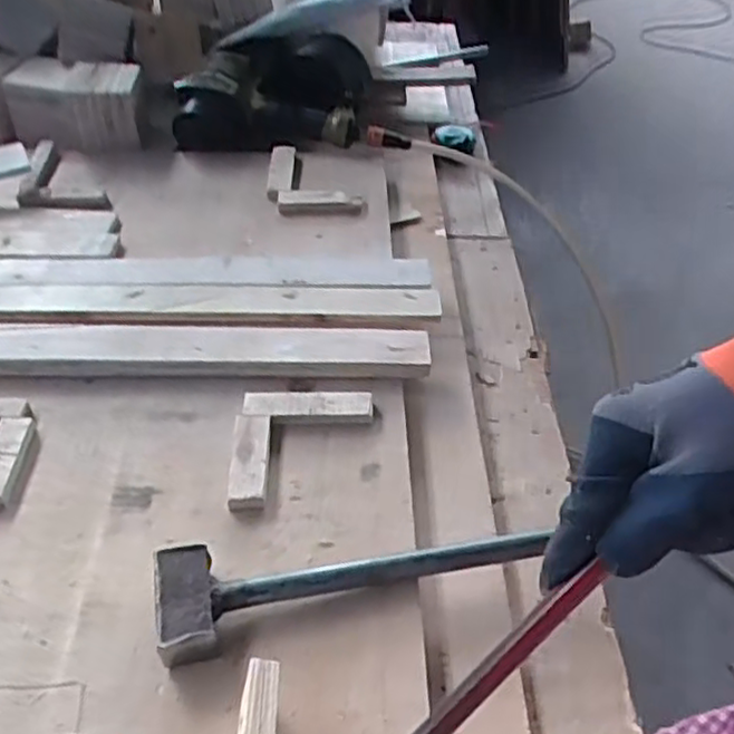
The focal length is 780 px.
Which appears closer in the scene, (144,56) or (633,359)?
(144,56)

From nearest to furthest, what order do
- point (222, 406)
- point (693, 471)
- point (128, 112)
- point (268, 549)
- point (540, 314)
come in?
point (693, 471) < point (268, 549) < point (222, 406) < point (128, 112) < point (540, 314)

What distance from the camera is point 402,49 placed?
4.373 ft

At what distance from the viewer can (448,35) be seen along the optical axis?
4.793ft

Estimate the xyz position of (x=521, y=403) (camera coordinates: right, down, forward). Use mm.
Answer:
(163, 38, 821)

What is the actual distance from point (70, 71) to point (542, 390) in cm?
75.4

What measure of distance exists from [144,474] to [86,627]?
143 millimetres

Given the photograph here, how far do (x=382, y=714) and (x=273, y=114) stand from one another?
82.0 centimetres

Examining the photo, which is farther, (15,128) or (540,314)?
(540,314)

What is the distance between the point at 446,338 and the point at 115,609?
430mm

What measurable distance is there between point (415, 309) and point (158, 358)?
0.27 meters

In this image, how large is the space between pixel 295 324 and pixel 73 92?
0.50m

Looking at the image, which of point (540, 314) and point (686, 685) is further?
point (540, 314)

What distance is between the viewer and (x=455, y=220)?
3.431 feet

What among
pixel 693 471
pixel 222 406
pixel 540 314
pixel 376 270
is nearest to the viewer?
pixel 693 471

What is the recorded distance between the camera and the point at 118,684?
544 mm

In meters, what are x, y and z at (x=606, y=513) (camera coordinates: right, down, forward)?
(0.101, 0.062, 0.329)

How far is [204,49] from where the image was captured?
3.967ft

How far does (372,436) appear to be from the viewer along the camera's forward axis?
0.71 meters

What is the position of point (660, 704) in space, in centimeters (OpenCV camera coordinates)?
(48.7, 55.9, 129.1)

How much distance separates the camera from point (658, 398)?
12.30 inches

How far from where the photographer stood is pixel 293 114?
3.546 ft

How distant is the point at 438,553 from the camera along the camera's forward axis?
602 millimetres
